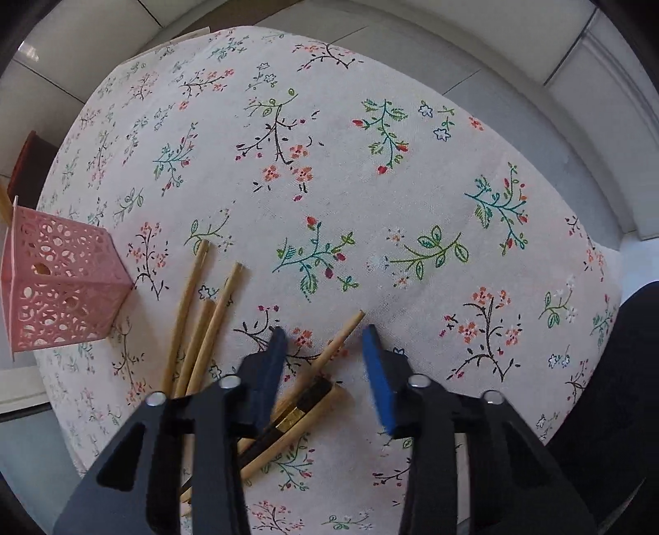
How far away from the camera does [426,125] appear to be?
12.5 centimetres

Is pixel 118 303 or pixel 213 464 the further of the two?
pixel 118 303

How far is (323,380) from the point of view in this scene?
0.123 meters

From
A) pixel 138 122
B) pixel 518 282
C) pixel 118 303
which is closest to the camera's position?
pixel 518 282

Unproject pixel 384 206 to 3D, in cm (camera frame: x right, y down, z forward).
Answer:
(3.0, -3.4, 12.6)

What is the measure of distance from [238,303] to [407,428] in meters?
0.105

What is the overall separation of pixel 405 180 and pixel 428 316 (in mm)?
72

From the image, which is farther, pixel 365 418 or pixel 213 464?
pixel 365 418

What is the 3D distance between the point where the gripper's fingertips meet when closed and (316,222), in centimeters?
6.2

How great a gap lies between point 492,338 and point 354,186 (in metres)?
0.113

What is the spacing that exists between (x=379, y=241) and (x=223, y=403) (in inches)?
3.95

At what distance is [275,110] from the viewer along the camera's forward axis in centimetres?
13.9

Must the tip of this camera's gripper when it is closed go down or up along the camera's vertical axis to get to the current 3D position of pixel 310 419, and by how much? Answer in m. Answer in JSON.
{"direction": "down", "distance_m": 0.044}

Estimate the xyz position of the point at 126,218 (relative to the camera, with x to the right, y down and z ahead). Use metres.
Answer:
(-0.158, -0.042, 0.152)

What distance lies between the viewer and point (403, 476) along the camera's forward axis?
113mm

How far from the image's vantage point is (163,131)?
0.153 metres

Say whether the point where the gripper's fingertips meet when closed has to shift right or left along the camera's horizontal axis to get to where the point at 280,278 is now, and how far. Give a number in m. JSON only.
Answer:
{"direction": "left", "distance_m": 0.025}

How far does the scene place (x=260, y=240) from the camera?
13.4 centimetres

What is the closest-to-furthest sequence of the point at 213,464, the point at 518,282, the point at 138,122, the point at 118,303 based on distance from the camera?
the point at 213,464 → the point at 518,282 → the point at 118,303 → the point at 138,122

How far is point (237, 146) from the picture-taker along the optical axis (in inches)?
5.52

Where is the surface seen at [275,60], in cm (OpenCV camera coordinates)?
(-3.9, -16.4, 14.3)

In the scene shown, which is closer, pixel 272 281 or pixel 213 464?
pixel 213 464

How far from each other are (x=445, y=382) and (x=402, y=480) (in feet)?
0.239

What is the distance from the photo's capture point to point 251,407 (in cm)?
7.1

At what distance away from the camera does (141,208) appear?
150mm

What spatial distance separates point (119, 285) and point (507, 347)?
25.0 centimetres

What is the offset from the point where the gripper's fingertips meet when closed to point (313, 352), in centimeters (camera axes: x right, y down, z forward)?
(-0.7, 0.5, -0.3)
